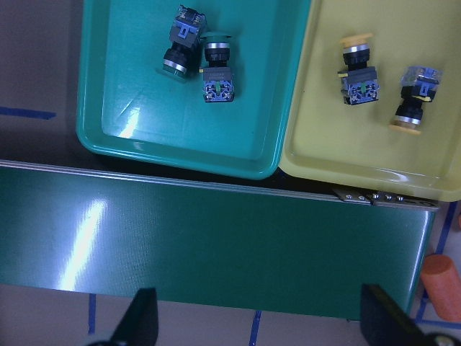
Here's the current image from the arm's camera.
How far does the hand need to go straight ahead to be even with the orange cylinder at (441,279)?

The orange cylinder at (441,279): 28.4 cm.

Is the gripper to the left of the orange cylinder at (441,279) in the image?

Yes

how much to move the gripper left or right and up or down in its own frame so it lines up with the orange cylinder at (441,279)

You'd move 27.3 cm to the right and 11.4 cm down.

